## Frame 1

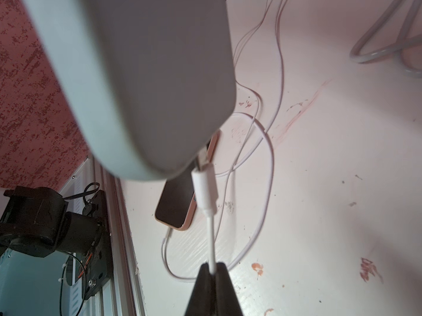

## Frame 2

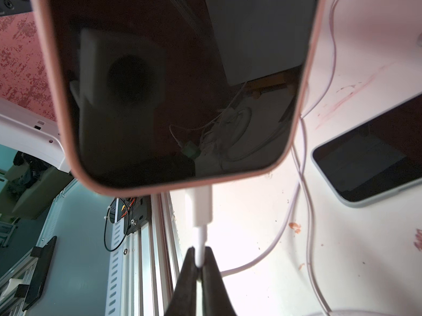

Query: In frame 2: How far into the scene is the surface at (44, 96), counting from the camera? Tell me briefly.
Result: About 20.0 inches from the camera.
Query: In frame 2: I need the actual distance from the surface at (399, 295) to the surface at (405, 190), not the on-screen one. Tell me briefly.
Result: About 3.2 inches.
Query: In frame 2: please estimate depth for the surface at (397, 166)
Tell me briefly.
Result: Looks like 7.1 inches.
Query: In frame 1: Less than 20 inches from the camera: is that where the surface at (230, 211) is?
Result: Yes
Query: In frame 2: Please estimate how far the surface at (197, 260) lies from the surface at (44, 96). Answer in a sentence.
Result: The distance is about 27.2 inches.
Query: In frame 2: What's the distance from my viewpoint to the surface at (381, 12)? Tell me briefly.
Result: Approximately 11.0 inches.
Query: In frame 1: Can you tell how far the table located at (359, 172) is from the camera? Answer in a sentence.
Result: I'd estimate 7.3 inches.
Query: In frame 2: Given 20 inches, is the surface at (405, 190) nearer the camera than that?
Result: Yes
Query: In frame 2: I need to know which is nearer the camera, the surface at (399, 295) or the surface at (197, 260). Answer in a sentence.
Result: It's the surface at (197, 260).
